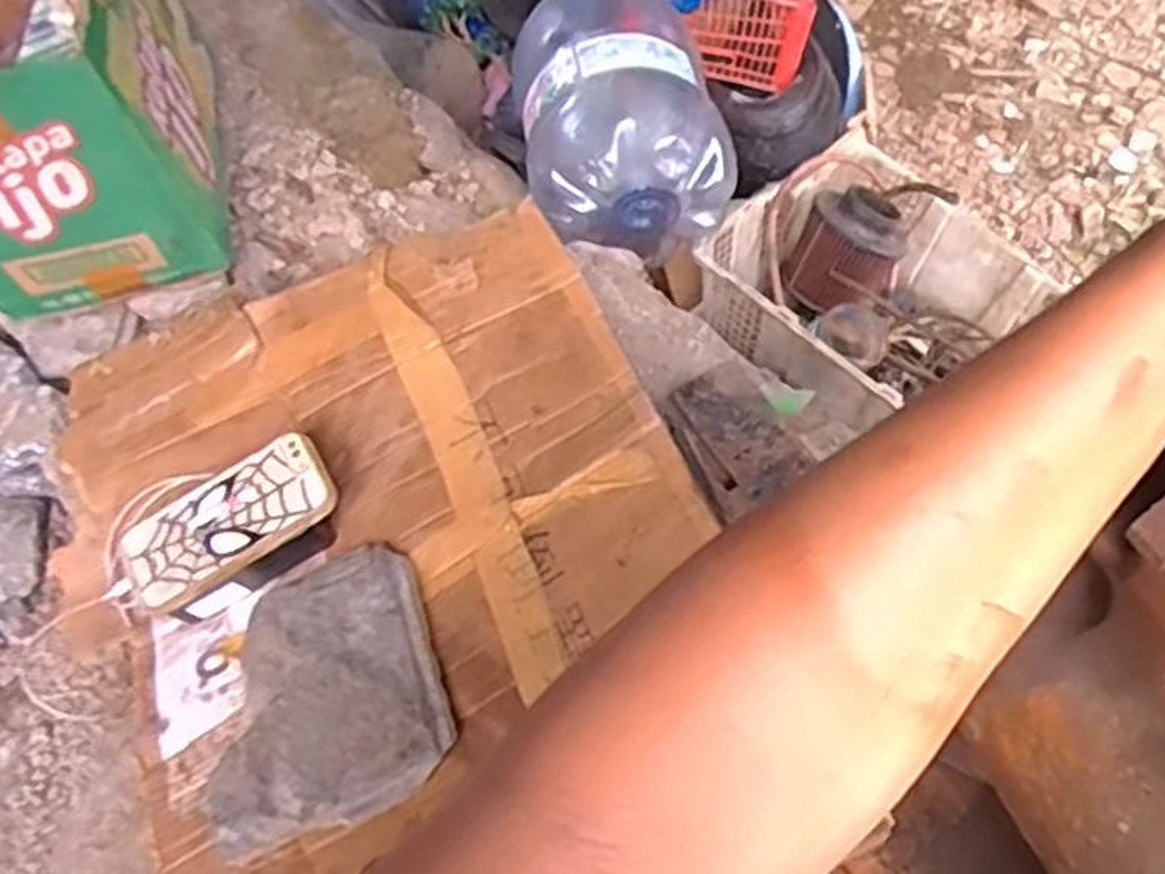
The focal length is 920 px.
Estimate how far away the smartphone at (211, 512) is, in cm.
73.6
